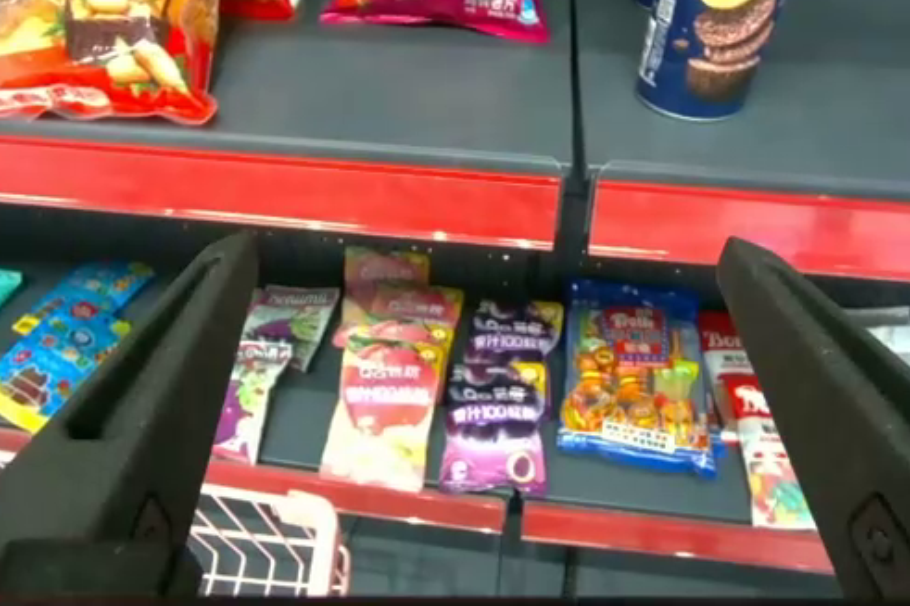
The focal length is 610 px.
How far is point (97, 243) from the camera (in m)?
0.89
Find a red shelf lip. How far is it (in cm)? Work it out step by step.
Position in the image: (264, 189)
Endpoints: (202, 220), (207, 150)
Apparent span = sqrt((207 - 202)**2 + (220 - 150)**2) = 70 px
True span ~ 4.1 cm
Distance from the camera = focal length * true span / apparent span = 610 * 4.1 / 70 = 35.7 cm
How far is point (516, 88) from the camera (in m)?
0.40
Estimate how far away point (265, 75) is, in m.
0.41
